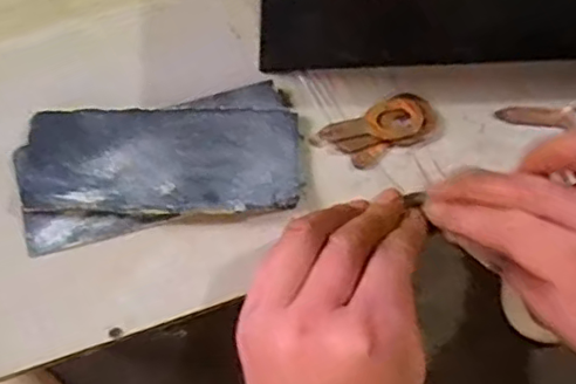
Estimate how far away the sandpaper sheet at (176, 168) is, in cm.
33.8
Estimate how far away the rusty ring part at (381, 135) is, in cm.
33.8
